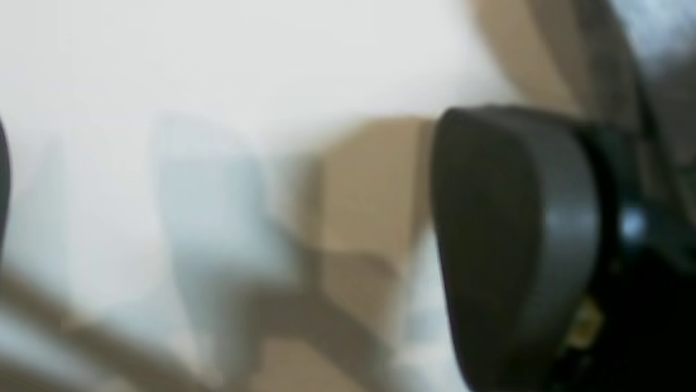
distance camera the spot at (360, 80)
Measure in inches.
5.2 in.

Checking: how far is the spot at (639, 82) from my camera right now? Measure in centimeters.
11.8 cm.

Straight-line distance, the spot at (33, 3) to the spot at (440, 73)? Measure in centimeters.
8.9 cm.

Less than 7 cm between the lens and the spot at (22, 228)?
No.

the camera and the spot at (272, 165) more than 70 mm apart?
Yes.

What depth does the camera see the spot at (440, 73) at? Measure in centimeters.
12.9 cm.

